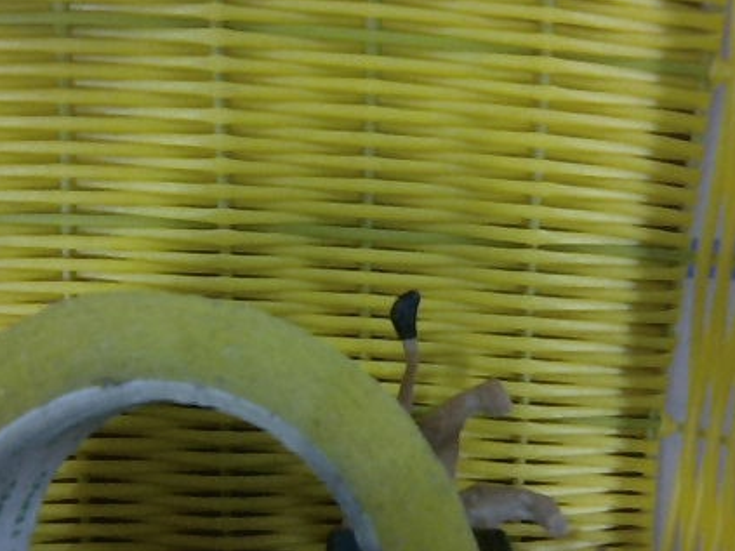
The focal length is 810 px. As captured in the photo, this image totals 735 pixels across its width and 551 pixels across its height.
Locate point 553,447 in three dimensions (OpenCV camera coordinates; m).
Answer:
(0.049, 0.046, 0.214)

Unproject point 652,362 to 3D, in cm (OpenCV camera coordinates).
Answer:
(7.4, 2.3, 21.1)

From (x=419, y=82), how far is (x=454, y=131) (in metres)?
0.014

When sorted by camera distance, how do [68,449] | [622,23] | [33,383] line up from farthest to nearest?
[622,23], [68,449], [33,383]

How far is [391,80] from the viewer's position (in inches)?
7.46

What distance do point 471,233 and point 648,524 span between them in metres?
0.097

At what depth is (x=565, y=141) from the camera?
0.639ft

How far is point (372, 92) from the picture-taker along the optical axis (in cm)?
18.9

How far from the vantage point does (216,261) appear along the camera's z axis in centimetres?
19.6

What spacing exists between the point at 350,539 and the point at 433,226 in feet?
0.260

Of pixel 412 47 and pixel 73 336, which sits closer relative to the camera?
pixel 73 336

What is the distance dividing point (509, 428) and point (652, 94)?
9.0cm

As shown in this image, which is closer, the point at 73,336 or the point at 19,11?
the point at 73,336

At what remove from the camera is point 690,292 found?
207 mm

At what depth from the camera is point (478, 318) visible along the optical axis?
0.204 m

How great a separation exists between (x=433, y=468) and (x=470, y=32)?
0.105 m

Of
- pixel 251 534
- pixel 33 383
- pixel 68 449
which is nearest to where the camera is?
pixel 33 383

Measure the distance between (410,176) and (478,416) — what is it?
6.4 centimetres

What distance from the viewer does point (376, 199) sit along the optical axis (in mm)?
197

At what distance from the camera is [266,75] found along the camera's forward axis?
187 millimetres

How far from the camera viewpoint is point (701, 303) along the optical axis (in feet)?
0.672

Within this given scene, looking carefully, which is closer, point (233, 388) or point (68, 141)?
point (233, 388)

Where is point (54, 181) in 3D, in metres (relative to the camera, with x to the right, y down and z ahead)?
(-0.074, -0.022, 0.191)
